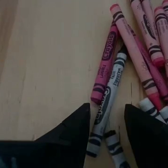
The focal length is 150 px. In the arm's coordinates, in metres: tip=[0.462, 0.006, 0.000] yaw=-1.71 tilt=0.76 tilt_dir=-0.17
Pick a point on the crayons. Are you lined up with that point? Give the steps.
Crayons: at (149, 55)
Going straight down, the gripper lands at: (108, 111)
Offset right in the image ~ 0.033 m
Offset up in the image ~ 0.042 m
Image right, in the arm's axes = (cos(yaw), sin(yaw)) = (cos(-1.71), sin(-1.71)) = (-0.139, -0.990)
Image up, in the arm's axes = (-sin(yaw), cos(yaw)) = (0.990, -0.139)
Move = offset right * image right + offset up * image up = 0.033 * (-0.139, -0.990) + 0.042 * (0.990, -0.139) = (0.037, -0.039) m
Target = tip + move = (0.462, 0.006) + (0.037, -0.039) = (0.499, -0.033) m
Length of the move = sqrt(0.037**2 + (-0.039)**2) = 0.054 m
Lined up (within 0.02 m)? 0.054 >= 0.02, so no
